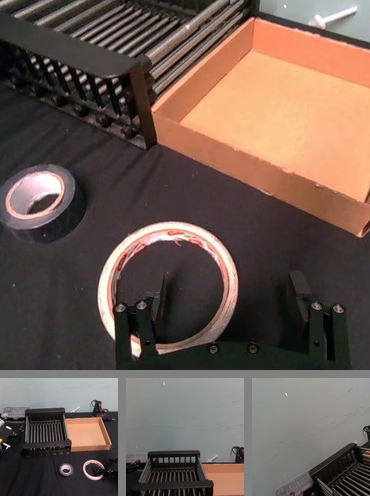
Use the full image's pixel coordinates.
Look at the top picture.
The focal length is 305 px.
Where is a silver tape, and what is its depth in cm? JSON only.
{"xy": [72, 207], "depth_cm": 22.2}
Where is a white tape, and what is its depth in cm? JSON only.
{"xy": [169, 230], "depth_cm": 22.9}
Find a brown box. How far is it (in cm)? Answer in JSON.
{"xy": [292, 116], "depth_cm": 31.3}
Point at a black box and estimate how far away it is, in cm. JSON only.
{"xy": [60, 42], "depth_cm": 23.7}
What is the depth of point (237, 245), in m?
0.23
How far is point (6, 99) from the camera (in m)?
0.33
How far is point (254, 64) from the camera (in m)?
0.37
